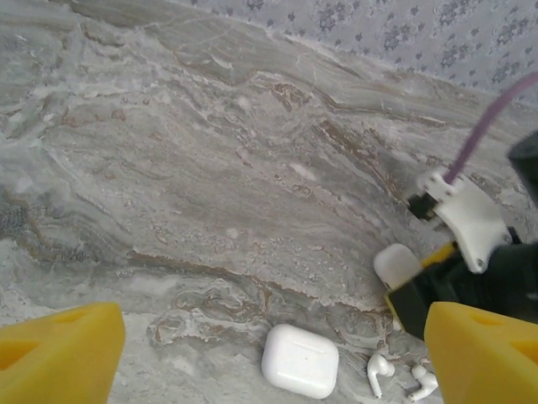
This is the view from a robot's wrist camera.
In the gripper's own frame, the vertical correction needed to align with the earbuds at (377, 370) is 185 millimetres down.
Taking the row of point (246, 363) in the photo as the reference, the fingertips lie above it.
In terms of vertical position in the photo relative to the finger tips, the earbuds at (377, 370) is further down.
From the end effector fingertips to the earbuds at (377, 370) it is 240 millimetres.
